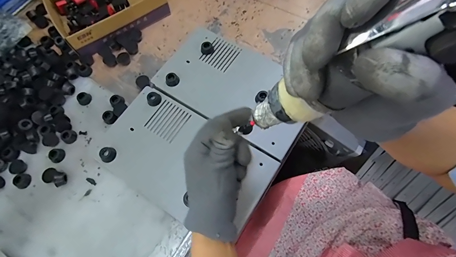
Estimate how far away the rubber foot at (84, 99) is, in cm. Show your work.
Endpoints: (76, 98), (91, 98)
Actual size ≈ 2.8 cm
Apparent size = 91 - 76 = 15 px
Focal length ≈ 260 px
Distance from the camera = focal length * actual size / apparent size = 260 * 2.8 / 15 = 48.5 cm
